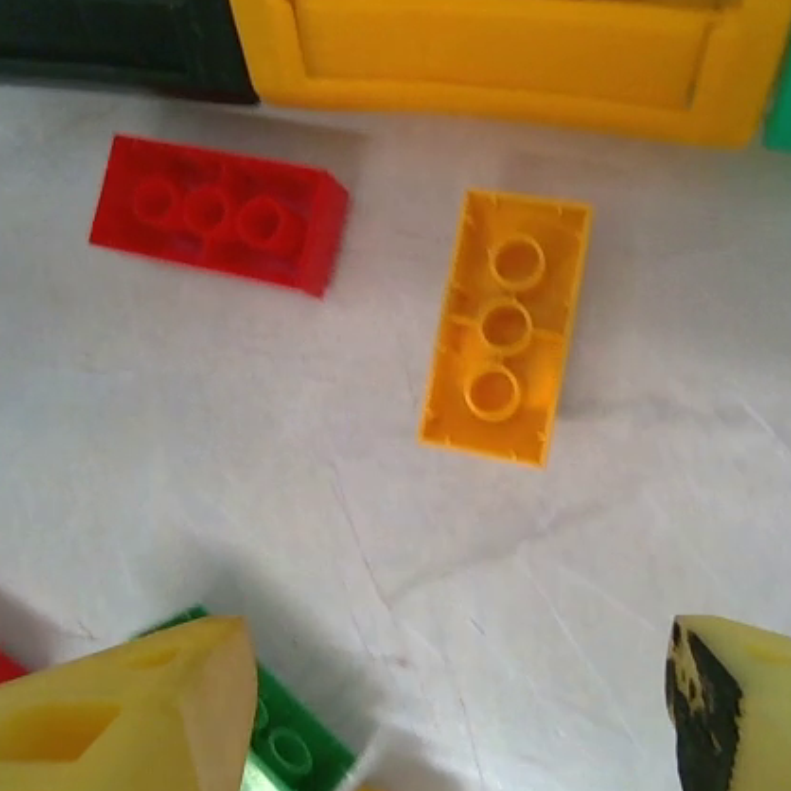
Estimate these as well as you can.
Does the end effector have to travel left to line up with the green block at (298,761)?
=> Yes
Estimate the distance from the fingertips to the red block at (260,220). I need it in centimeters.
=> About 13.9 cm
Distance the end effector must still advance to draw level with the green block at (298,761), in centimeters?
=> About 6.2 cm
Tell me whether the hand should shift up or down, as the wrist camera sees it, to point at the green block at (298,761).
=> Down
